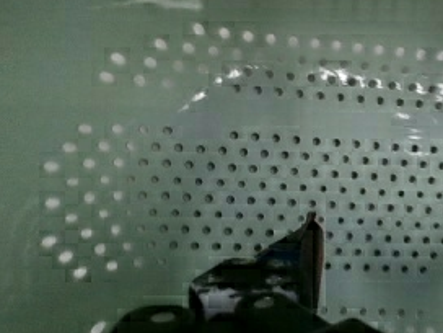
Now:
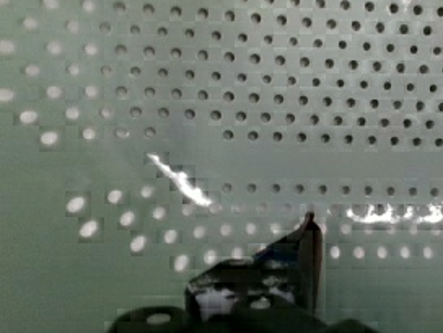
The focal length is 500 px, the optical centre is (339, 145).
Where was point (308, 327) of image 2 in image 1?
on the gripper
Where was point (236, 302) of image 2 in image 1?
on the gripper
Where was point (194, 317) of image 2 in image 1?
on the gripper
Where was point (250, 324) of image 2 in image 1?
on the gripper
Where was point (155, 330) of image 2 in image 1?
on the gripper
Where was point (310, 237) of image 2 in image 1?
on the gripper
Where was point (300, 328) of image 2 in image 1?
on the gripper
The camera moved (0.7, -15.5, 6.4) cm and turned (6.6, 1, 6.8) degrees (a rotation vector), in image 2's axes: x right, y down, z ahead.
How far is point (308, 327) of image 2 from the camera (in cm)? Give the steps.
Match in image 1: it moves with the camera, so can't triangulate
Depth by eye ≈ 9.3 cm
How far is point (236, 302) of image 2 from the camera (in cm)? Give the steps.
Match in image 1: it moves with the camera, so can't triangulate
Depth by eye ≈ 10.4 cm
